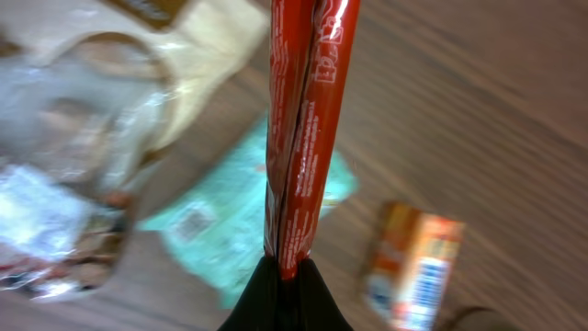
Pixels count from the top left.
the surface at x=15, y=176 or the surface at x=569, y=51 in front	The surface at x=15, y=176.
lens-to-surface at x=203, y=164 distance	20.6 centimetres.
distance from camera to the surface at x=447, y=254	18.0 centimetres.
distance from the surface at x=174, y=27 to the surface at x=569, y=51	31.7 centimetres.
nearer of the surface at x=389, y=68 and the surface at x=174, y=27	The surface at x=174, y=27.
